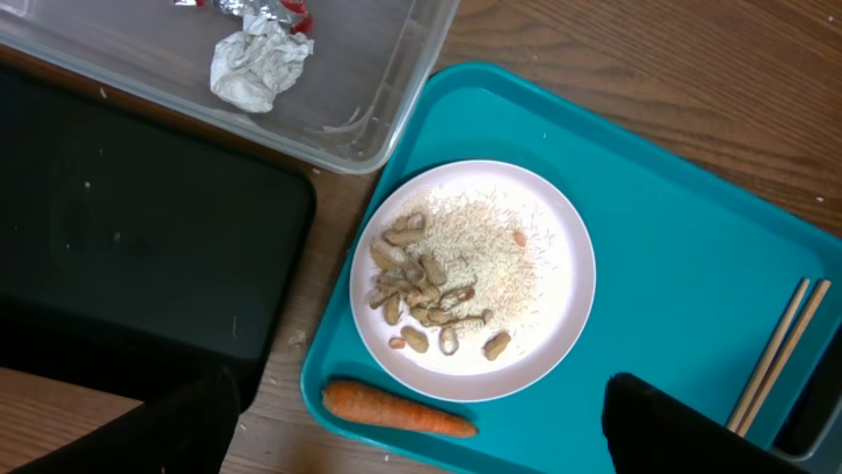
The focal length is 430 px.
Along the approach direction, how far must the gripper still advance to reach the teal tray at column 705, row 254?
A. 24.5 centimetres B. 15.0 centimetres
A. 24.5 centimetres

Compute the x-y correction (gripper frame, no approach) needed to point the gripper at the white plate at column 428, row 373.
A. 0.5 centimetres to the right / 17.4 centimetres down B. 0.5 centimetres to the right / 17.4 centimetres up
A. 0.5 centimetres to the right / 17.4 centimetres down

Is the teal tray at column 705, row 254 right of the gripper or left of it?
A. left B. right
B. right

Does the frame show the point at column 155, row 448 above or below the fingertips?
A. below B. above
A. below

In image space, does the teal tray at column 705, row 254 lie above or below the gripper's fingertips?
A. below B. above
B. above

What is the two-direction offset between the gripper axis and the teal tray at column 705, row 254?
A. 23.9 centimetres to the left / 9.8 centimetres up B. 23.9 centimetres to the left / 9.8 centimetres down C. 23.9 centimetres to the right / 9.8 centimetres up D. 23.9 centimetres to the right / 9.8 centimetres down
D. 23.9 centimetres to the right / 9.8 centimetres down

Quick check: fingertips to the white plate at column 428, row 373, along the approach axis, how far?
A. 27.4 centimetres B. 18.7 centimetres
B. 18.7 centimetres

